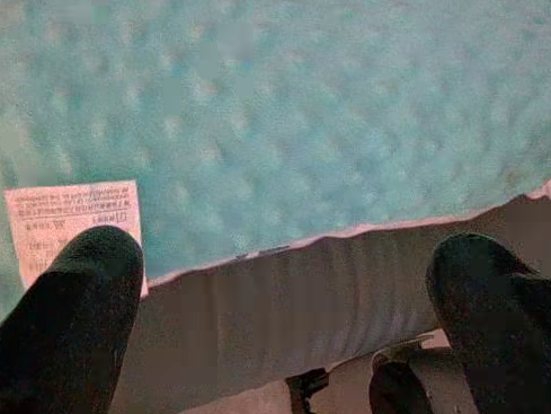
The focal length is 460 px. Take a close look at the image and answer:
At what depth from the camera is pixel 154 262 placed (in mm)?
194

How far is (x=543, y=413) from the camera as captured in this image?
0.07 m

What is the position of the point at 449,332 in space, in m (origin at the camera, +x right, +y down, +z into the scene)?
(0.036, 0.026, 0.094)

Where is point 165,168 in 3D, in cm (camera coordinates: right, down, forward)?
(-4.5, -1.5, 18.3)

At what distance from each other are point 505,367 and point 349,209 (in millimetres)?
157

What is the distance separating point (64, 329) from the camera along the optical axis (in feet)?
0.21

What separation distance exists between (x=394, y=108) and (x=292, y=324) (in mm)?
151

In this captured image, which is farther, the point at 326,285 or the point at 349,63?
the point at 326,285

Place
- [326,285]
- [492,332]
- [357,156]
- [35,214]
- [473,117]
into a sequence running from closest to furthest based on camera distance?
[492,332], [35,214], [357,156], [473,117], [326,285]

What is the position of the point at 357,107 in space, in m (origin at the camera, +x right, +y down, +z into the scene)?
(0.039, -0.047, 0.220)

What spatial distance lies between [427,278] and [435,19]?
0.19 meters

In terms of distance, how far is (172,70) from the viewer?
18.6 centimetres

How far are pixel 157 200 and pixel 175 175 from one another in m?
0.01

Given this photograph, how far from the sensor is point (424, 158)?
0.785ft

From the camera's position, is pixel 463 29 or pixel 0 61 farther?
pixel 463 29

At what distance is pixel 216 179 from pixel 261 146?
25 mm

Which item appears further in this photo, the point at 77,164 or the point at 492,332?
the point at 77,164

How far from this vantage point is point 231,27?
0.20 m

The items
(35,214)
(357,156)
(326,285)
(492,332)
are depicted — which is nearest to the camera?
(492,332)

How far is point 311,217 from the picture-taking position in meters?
0.22

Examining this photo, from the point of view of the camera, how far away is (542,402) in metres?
0.07

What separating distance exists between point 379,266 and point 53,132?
23.0cm

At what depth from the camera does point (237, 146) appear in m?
0.20
